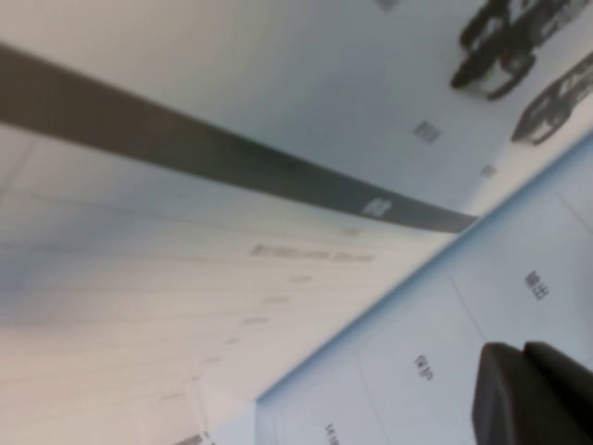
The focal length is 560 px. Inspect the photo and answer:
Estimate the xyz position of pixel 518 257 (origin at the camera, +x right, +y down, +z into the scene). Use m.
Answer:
(0.070, 0.007, 0.178)

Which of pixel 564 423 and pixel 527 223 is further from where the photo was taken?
pixel 527 223

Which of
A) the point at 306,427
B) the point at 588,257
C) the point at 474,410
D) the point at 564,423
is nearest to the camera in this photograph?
the point at 564,423

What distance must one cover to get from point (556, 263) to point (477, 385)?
7.0 centimetres

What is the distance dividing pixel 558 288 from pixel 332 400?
9.0cm

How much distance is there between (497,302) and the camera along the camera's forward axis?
0.180m

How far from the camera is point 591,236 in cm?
16.6

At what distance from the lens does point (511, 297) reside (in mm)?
177

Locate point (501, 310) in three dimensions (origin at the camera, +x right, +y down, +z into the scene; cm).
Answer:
(6.5, 2.4, 17.9)

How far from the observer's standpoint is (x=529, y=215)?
0.177m

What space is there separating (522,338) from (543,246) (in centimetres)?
2.9

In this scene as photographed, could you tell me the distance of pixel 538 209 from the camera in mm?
176

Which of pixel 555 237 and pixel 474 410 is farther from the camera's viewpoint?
pixel 555 237

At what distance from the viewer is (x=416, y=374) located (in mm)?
193

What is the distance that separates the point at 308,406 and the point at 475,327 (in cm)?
7.4

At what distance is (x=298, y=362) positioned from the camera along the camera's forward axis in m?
0.220

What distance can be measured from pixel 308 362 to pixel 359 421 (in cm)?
3.1

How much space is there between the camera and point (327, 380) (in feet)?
0.703

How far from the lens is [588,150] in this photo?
0.554 feet

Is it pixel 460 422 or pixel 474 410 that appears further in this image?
pixel 460 422

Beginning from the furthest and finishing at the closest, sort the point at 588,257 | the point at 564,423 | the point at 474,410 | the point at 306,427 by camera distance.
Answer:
the point at 306,427, the point at 588,257, the point at 474,410, the point at 564,423

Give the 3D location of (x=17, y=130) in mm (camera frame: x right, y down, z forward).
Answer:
(-33, -12, 67)

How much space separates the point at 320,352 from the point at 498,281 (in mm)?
74
